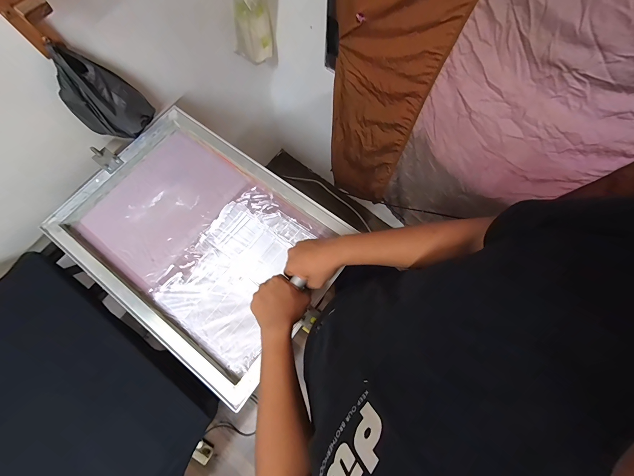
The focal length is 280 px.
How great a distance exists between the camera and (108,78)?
2.193 feet

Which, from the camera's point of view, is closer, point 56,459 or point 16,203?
point 56,459

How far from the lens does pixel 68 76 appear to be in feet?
2.030

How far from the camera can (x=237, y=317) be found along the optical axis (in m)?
0.647

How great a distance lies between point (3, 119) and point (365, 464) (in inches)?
39.82

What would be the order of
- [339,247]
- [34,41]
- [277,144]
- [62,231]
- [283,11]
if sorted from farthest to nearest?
[277,144] > [283,11] > [62,231] > [34,41] > [339,247]

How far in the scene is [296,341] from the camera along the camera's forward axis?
873 millimetres

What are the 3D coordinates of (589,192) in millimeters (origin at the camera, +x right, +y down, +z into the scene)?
(641, -106, 663)

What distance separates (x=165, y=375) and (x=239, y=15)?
3.435 feet

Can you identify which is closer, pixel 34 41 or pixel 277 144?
pixel 34 41

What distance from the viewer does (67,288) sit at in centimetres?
66.9

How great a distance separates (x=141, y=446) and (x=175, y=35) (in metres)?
1.111

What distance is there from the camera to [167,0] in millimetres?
820

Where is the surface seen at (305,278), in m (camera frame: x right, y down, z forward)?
(-0.022, 0.078, 0.541)

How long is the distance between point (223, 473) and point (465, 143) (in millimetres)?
1631

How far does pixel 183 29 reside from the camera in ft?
2.932

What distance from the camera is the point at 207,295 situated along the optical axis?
66.1 centimetres

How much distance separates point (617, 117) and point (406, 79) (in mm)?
454

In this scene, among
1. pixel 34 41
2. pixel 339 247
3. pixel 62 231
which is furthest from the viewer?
pixel 62 231

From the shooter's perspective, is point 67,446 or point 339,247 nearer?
point 339,247

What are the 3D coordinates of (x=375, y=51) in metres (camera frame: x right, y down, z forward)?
(0.161, -0.513, 0.776)

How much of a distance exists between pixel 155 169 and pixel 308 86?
2.196 feet

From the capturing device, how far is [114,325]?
0.650 metres
